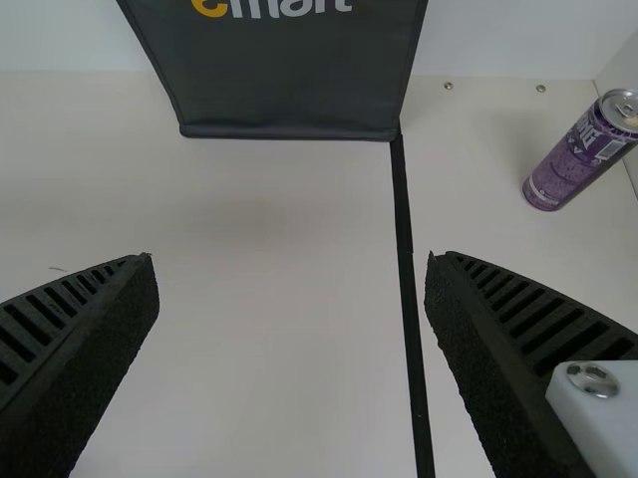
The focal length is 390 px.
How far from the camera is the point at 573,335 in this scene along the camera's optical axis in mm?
74

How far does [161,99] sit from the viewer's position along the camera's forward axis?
57.1cm

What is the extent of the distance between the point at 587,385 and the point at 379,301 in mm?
390

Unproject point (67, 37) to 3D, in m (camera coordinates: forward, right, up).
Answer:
(0.547, -0.357, 0.284)

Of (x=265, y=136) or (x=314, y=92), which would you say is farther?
(x=265, y=136)

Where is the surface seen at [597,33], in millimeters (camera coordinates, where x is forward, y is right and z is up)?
(534, 383, 283)

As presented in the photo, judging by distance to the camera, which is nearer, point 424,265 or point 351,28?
point 351,28

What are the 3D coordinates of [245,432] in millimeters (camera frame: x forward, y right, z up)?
(388, -74, -194)

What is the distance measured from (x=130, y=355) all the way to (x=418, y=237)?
0.42 meters

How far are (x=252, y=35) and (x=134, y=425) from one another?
41.7 cm

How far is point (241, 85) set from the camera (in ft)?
1.53

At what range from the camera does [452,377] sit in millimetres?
412

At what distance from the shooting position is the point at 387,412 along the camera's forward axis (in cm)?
39.8

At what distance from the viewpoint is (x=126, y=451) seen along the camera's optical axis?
0.38m

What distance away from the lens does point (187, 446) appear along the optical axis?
382 millimetres

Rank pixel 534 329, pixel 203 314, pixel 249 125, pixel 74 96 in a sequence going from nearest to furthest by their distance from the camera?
1. pixel 534 329
2. pixel 203 314
3. pixel 249 125
4. pixel 74 96

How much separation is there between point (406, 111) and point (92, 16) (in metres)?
0.45

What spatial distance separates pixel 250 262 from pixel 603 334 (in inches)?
16.28

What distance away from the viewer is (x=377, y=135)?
0.53 metres

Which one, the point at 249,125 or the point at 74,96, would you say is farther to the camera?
the point at 74,96

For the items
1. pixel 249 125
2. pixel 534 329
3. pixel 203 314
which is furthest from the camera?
pixel 249 125

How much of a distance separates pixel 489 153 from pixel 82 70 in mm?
618

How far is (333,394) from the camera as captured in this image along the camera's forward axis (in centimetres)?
40.4
